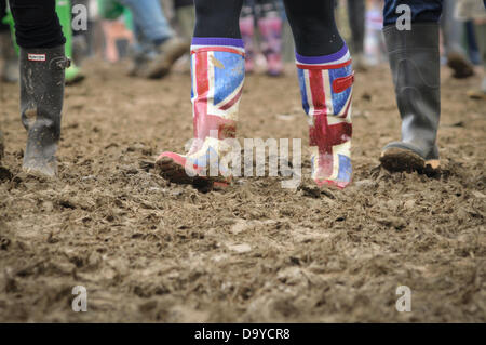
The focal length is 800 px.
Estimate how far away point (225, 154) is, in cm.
193.6
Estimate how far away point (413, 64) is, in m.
2.17
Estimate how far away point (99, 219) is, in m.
1.77
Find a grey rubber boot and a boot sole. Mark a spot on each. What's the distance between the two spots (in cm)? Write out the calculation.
Grey rubber boot: at (415, 97), depth ≈ 218.4 cm
Boot sole: at (183, 177), depth ≈ 192.6 cm
Difference across the image ≈ 65.1 cm
Depth difference = 218.4 − 192.6 = 25.8 cm
Straight-line distance = √(difference across the image² + depth difference²) = √(65.1² + 25.8²) = 70.0 cm
